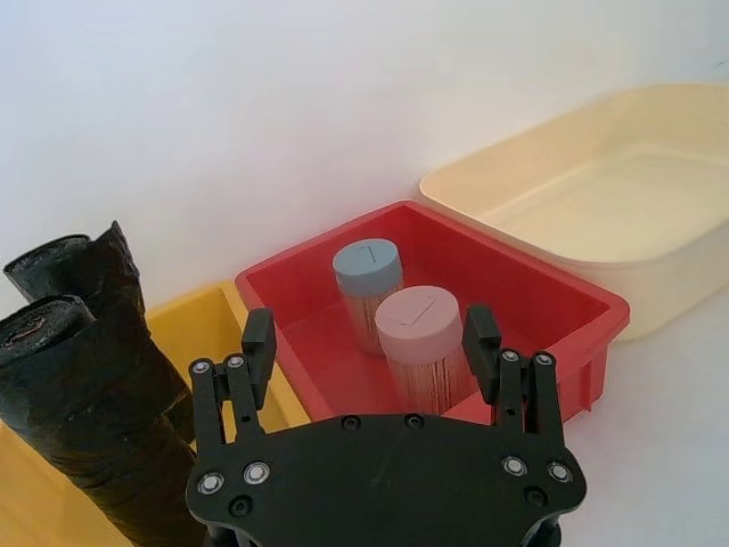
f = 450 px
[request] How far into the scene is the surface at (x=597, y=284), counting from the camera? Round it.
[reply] About 30 centimeters
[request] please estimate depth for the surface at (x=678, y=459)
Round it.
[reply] About 25 centimeters
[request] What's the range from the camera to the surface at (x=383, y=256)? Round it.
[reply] About 33 centimeters
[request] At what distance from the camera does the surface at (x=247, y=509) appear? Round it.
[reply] About 10 centimeters
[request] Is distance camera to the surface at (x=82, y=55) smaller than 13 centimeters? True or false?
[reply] False
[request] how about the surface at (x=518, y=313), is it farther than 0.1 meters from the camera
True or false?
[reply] True
